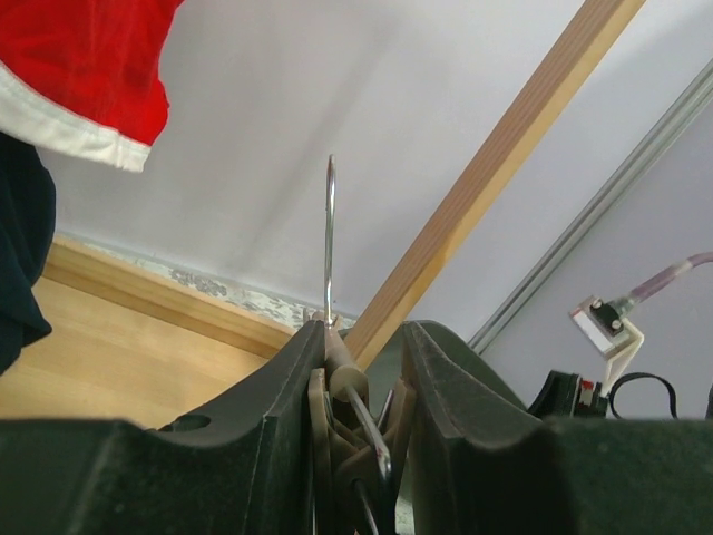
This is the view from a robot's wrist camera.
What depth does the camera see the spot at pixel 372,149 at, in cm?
69.6cm
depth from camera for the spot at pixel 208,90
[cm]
58.0cm
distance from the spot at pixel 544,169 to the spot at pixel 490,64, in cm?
23.4cm
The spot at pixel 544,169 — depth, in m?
0.822m
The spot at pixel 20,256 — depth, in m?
0.414m
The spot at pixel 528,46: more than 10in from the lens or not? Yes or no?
Yes
